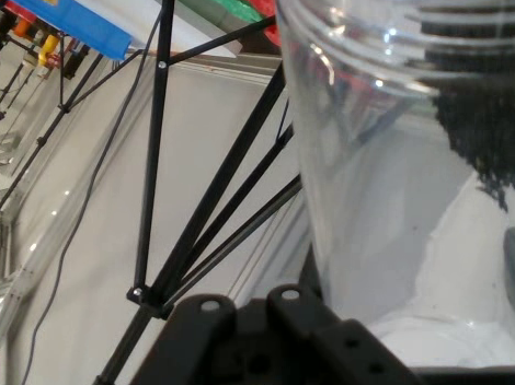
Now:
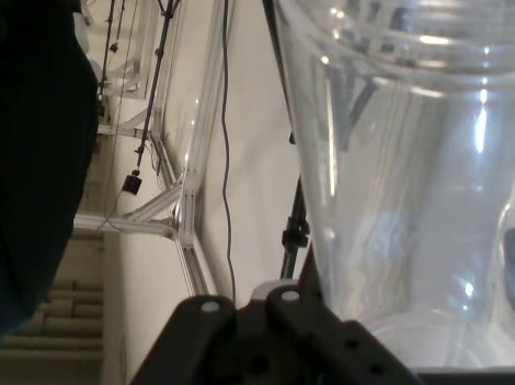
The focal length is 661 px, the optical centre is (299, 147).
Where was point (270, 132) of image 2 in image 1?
[123, 259]
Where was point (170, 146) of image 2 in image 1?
[17, 235]
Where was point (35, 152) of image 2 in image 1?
out of view
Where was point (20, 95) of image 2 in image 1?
out of view
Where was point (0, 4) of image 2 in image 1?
out of view
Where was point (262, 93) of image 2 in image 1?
[131, 216]
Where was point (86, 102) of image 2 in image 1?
out of view
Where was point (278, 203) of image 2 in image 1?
[105, 338]
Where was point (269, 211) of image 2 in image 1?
[92, 342]
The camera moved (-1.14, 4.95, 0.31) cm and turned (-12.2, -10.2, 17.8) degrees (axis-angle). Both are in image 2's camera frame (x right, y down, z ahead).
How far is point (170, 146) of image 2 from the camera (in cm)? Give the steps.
Match in image 1: (17, 235)
Lens distortion: small
With the camera's turn undone = (17, 235) rotated by (12.2, 10.2, -17.8) degrees = (166, 153)
Parallax in y = 153 − 146 = 7 px, too small to triangulate
Estimated depth ≈ 463.3 cm
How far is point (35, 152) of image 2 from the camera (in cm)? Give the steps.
Match in image 1: out of view, so can't triangulate
Estimated depth ≈ 74.5 cm
